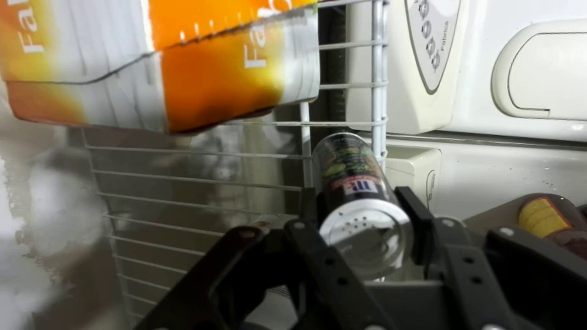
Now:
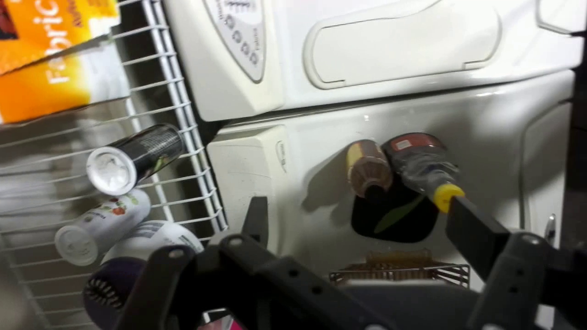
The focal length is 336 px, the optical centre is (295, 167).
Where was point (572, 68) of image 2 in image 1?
out of view
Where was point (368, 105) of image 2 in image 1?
[571, 149]
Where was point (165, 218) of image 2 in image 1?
hidden
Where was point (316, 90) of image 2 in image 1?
[500, 114]
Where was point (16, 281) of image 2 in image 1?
[114, 269]
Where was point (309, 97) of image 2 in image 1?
[487, 122]
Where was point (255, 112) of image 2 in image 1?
[419, 130]
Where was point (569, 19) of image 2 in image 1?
out of view
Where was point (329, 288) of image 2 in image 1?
on the gripper
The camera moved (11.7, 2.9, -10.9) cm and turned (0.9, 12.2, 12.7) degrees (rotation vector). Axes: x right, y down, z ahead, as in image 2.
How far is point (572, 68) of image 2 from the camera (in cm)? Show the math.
Match in image 1: out of view, so can't triangulate
Estimated depth ~ 58.8 cm
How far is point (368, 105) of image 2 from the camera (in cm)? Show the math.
Match in image 1: (571, 149)
Lens distortion: small
With the camera's turn undone = (571, 149) rotated by (-0.9, -12.2, -12.7) degrees = (460, 111)
Disparity in x = 460 - 368 = 92 px
Pixels from centre = 460 - 295 = 165 px
Depth = (focal length * move right - pixels from centre * move ahead) / disparity = (336 * 11.7 - 165 * (-10.9)) / 92 = (3931.2 - (-1798.5)) / 92 = 5729.7 / 92 = 62.3 cm
